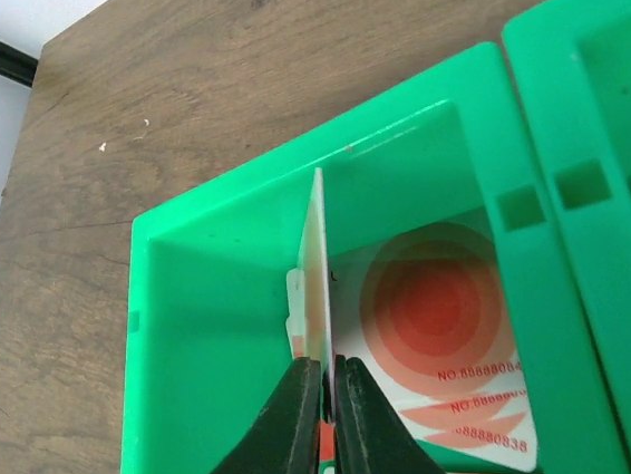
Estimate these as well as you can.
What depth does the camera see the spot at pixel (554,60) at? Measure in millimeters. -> 72 mm
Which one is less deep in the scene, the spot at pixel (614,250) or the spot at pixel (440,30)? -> the spot at pixel (614,250)
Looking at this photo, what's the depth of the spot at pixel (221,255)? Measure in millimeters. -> 154 mm
